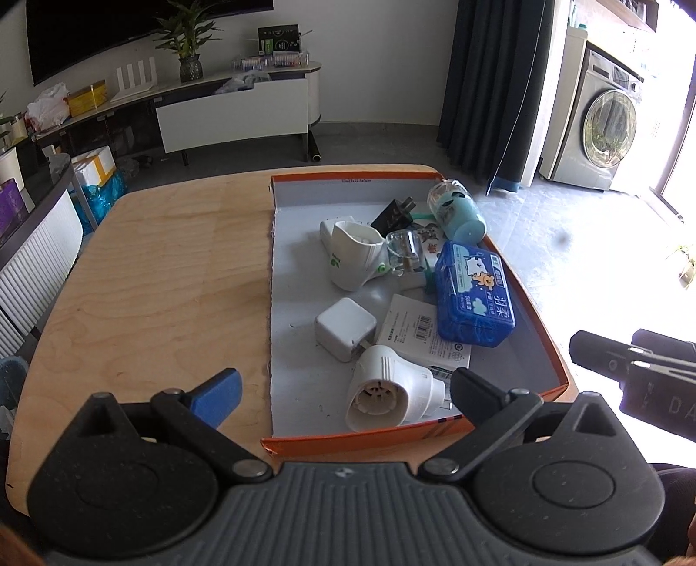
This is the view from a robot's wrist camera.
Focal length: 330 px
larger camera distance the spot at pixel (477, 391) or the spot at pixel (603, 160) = the spot at pixel (603, 160)
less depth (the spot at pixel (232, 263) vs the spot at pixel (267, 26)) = the spot at pixel (232, 263)
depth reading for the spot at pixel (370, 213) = 0.396 metres
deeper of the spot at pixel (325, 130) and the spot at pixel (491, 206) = the spot at pixel (325, 130)
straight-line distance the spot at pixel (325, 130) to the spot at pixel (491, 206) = 0.939 metres
